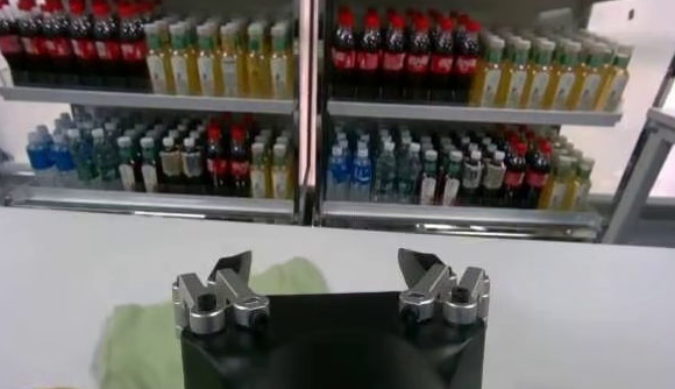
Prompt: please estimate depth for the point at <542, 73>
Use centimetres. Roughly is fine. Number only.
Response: 112

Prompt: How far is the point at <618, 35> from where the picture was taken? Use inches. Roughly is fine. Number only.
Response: 51

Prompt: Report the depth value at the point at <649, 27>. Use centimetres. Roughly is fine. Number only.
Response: 122

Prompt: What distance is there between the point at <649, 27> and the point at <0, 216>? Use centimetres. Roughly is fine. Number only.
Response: 166

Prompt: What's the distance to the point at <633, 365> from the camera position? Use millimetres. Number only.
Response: 271

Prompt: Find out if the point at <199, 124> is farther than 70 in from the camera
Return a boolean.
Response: false

